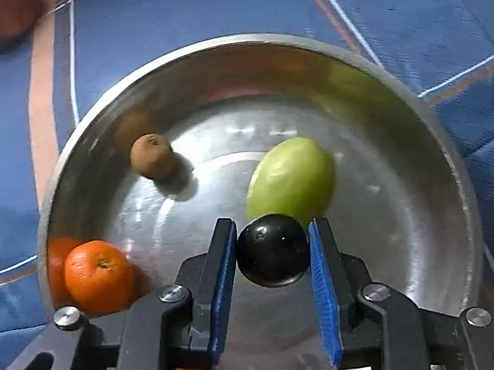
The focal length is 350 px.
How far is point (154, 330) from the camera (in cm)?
6.6
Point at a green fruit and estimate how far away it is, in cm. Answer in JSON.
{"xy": [293, 184], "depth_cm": 15.5}
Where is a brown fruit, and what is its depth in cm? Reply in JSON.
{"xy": [153, 156], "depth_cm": 18.3}
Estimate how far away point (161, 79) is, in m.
0.19
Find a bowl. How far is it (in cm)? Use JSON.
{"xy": [456, 164], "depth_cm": 15.2}
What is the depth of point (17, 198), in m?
0.20
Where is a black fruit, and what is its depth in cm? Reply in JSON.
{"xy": [273, 250], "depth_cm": 11.2}
